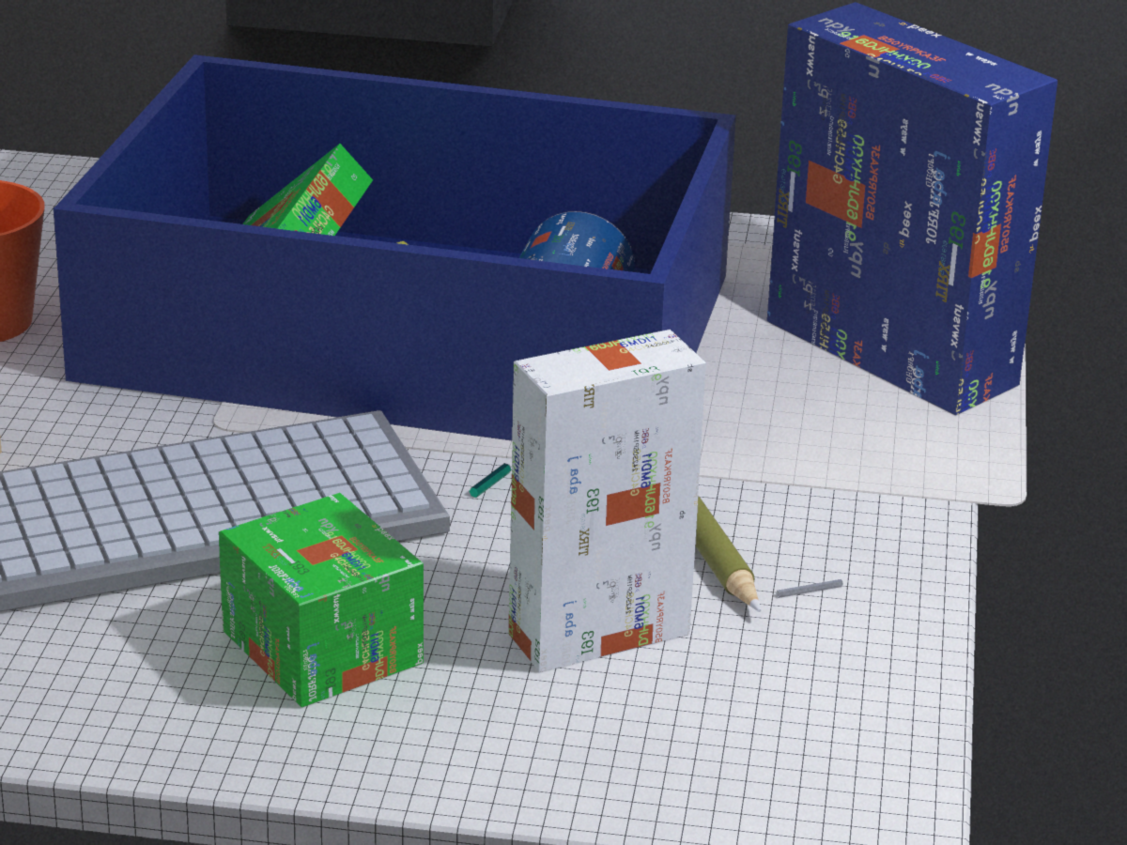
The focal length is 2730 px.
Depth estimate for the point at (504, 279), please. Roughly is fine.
The point at (504, 279) sits about 5 feet away.
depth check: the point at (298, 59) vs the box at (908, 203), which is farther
It would be the point at (298, 59).
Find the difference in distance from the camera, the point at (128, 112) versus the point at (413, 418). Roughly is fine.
Around 8 feet deeper.
